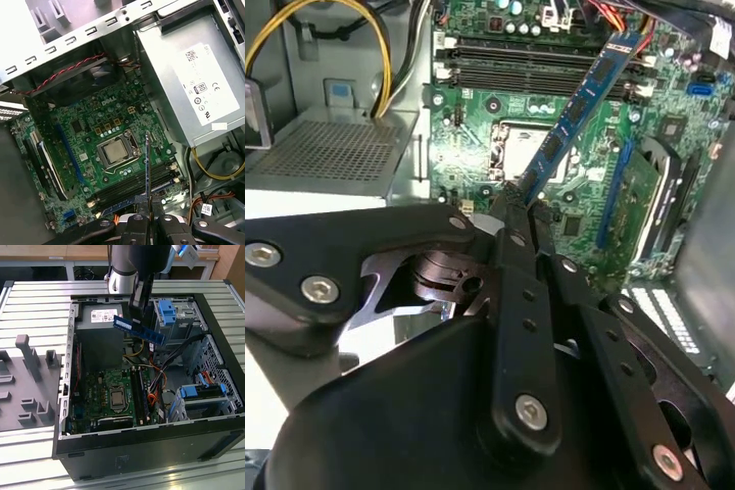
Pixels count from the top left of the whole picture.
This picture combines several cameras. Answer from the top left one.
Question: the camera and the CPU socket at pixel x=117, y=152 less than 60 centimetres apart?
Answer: Yep

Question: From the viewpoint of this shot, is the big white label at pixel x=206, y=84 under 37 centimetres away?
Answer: Yep

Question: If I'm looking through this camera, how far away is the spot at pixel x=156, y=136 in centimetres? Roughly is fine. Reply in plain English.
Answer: Depth: 34 centimetres.

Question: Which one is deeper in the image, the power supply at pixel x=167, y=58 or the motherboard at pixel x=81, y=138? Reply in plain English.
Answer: The motherboard is deeper.

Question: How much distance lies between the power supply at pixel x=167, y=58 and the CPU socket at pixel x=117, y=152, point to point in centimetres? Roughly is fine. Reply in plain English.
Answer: Just about 19 centimetres.

